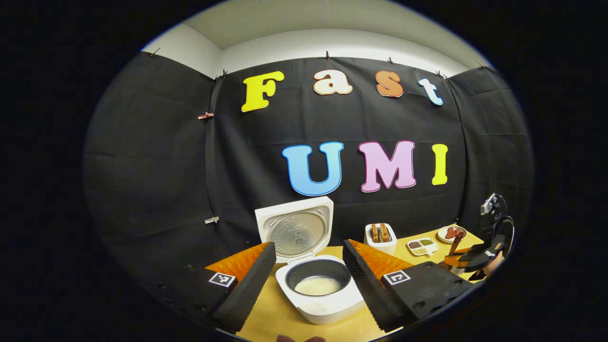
For the log: distance between the surface at column 315, row 137 and the surface at column 285, row 161 (m)?
=> 0.225 metres.
Checking: how far is the surface at column 294, row 261 from my camera right now (m)?
=> 0.456 metres.
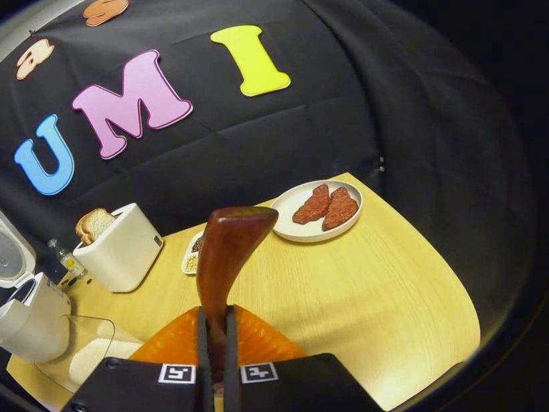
For the log: distance between the surface at column 197, row 141 and the surface at column 152, row 130 (m)?
=> 0.143 metres.
Checking: how far is the surface at column 158, row 289 from my camera right now (m)?
=> 0.366 metres.
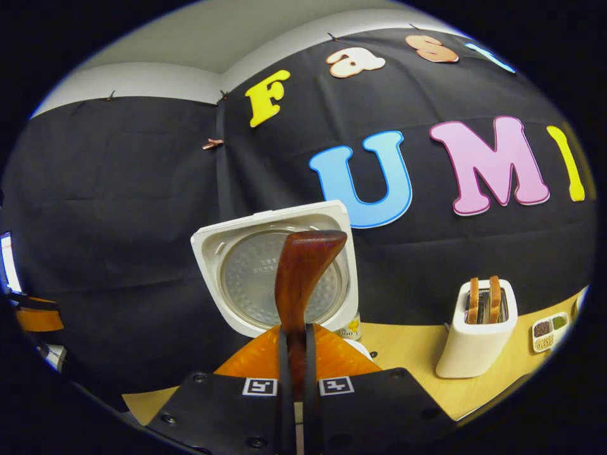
For the log: distance between the surface at column 305, row 228 and the surface at column 246, row 93 (m)?
=> 0.930 metres.
Checking: how far is the surface at column 305, row 228 from my camera right now (m)?
=> 0.249 metres.
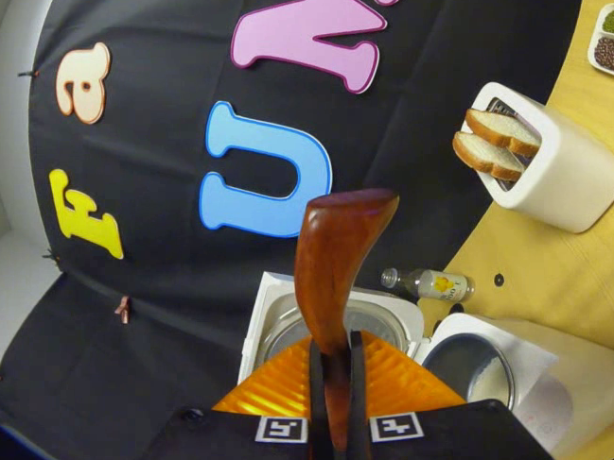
For the log: distance between the surface at column 213, row 188 and the surface at column 84, row 154 (m)?
=> 0.447 metres.
Checking: how far is the surface at column 336, row 334 from my camera right now (m)?
=> 0.116 metres.
